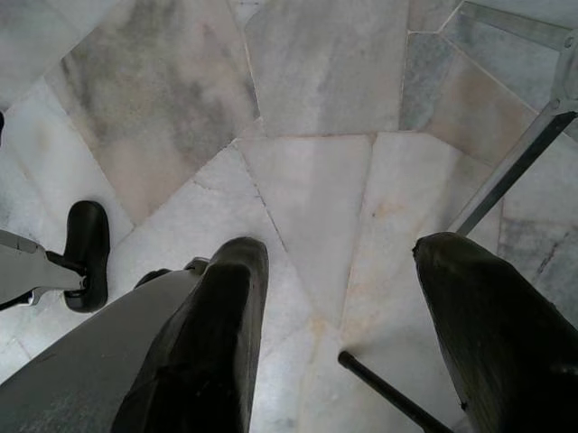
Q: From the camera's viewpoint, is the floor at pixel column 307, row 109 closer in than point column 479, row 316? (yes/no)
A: no
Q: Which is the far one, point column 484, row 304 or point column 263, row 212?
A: point column 263, row 212
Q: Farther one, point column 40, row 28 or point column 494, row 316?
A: point column 40, row 28
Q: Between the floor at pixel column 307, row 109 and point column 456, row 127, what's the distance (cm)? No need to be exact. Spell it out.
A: twenty-six centimetres
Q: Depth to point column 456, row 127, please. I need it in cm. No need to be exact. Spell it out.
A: sixty-four centimetres
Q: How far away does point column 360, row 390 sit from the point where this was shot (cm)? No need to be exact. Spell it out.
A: sixty-six centimetres
